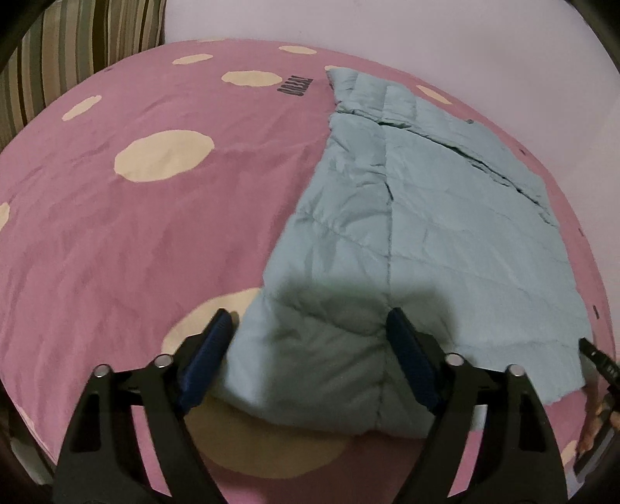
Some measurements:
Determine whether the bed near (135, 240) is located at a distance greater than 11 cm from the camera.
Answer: Yes.
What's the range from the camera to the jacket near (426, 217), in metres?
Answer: 0.178
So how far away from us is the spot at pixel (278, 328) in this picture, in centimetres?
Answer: 10.8
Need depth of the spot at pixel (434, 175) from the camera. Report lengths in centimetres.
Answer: 21.6
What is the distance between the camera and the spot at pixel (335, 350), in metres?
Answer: 0.107
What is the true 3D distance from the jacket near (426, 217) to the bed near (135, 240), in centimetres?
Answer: 22.0
